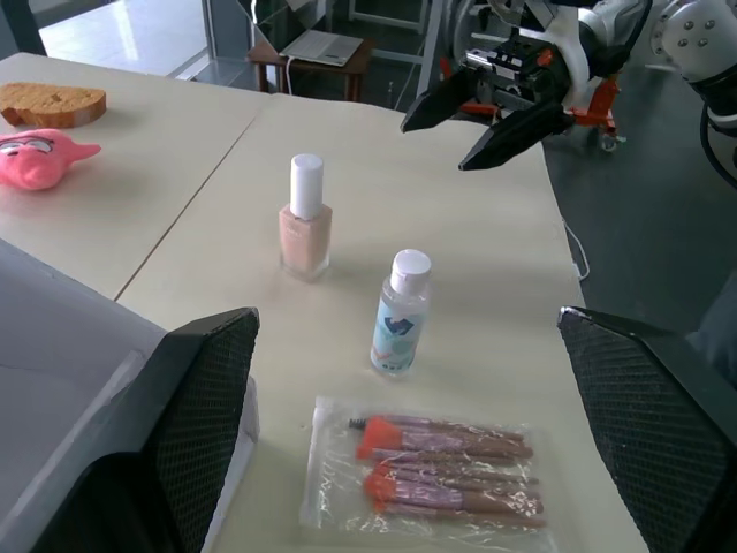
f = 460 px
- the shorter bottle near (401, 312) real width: 3.3 cm.
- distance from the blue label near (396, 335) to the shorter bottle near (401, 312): 2.1 cm.
